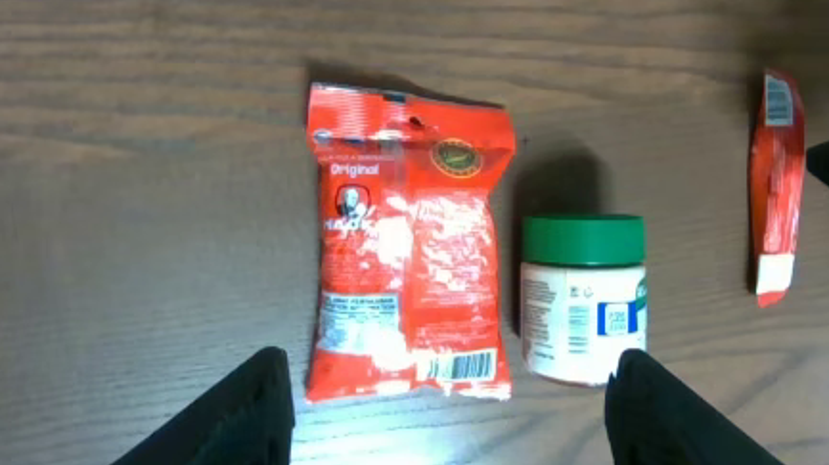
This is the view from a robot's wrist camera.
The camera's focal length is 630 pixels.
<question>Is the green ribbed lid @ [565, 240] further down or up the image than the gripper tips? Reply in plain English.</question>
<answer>In the image, the green ribbed lid @ [565, 240] appears further up.</answer>
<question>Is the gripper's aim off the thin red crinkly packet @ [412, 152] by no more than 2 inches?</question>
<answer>no</answer>
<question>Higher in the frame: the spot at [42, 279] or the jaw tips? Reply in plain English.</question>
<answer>In the frame, the spot at [42, 279] appears higher than the jaw tips.</answer>
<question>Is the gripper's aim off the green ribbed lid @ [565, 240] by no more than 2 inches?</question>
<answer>no</answer>
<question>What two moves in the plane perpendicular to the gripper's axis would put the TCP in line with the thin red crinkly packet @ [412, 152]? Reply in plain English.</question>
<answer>The sideways and vertical offset from the gripper's axis to the thin red crinkly packet @ [412, 152] is 0.7 inches left and 2.6 inches down.</answer>
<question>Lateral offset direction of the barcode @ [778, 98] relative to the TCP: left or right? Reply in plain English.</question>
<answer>Aligning the TCP with the barcode @ [778, 98] requires a shift to the right.</answer>
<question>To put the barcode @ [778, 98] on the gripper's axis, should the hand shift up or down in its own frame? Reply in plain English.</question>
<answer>For pointing at the barcode @ [778, 98], the required vertical shift in the gripper's own frame is down.</answer>
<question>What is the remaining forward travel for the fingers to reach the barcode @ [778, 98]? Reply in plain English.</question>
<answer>To be level with the barcode @ [778, 98], the gripper must still advance 12.3 inches.</answer>
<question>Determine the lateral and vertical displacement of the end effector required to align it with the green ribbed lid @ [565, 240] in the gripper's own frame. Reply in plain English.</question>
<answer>The in-plane displacement from the gripper axis to the green ribbed lid @ [565, 240] amounts to 2.4 inches right and 4.0 inches down.</answer>
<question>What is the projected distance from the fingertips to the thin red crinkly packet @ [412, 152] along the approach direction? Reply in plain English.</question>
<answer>For the fingertips to be even with the thin red crinkly packet @ [412, 152], the arm must advance 8.9 inches.</answer>
